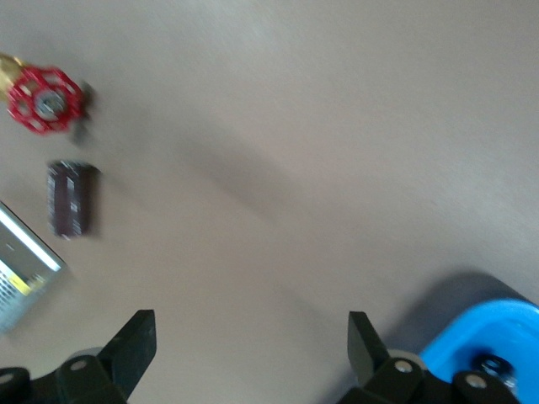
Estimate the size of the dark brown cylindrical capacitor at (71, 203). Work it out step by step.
Physical span ≈ 6.5 cm
Edge pixels: (70, 237), (73, 161)
Span in the image = √((73 - 70)² + (237 - 161)²) = 76 px
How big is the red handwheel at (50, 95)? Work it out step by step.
Physical span ≈ 4.9 cm
Edge pixels: (28, 128), (65, 74)
Span in the image = √((65 - 28)² + (128 - 74)²) = 65 px
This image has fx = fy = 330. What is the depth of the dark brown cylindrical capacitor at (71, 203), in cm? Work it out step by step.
Depth = focal length · physical span / span in the image = 330 · 6.5 / 76 = 28.2 cm
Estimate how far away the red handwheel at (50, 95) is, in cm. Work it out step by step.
Depth = focal length · physical span / span in the image = 330 · 4.9 / 65 = 24.9 cm
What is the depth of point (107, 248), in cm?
30.2
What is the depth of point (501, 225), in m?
0.242
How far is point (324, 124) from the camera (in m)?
0.244
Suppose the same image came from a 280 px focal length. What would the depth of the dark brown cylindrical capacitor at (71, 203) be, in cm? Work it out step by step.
Depth = focal length · physical span / span in the image = 280 · 6.5 / 76 = 23.9 cm
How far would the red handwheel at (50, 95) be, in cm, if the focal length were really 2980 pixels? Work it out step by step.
Depth = focal length · physical span / span in the image = 2980 · 4.9 / 65 = 224.6 cm
